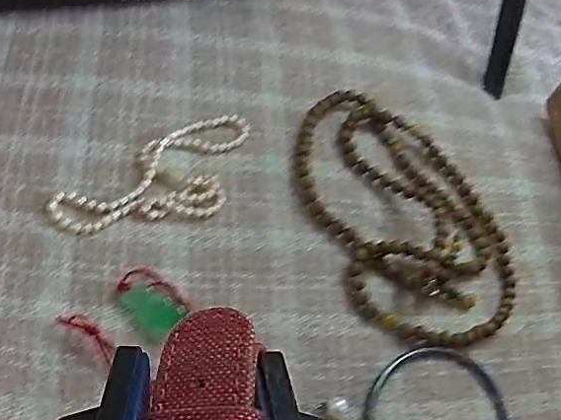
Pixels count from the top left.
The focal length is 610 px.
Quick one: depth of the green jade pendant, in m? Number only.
0.244
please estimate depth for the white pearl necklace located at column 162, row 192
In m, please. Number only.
0.275
